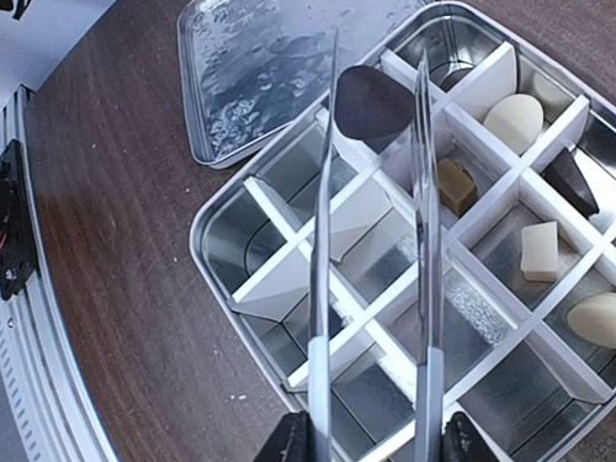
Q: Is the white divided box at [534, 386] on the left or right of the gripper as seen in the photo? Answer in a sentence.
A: Horizontally, the white divided box at [534, 386] is offset from the gripper to the right.
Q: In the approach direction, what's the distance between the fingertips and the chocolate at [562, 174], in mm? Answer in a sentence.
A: Along where the gripper points, the separation between its tips and the chocolate at [562, 174] is 106 millimetres.
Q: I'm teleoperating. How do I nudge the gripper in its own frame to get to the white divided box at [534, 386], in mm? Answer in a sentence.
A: You'd move 76 millimetres to the right, 61 millimetres down and 64 millimetres forward.
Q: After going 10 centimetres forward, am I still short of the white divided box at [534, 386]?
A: no
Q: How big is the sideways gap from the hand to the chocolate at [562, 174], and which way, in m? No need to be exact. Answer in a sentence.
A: Lining my fingers up with the chocolate at [562, 174] takes a sideways move of 0.09 metres to the right.
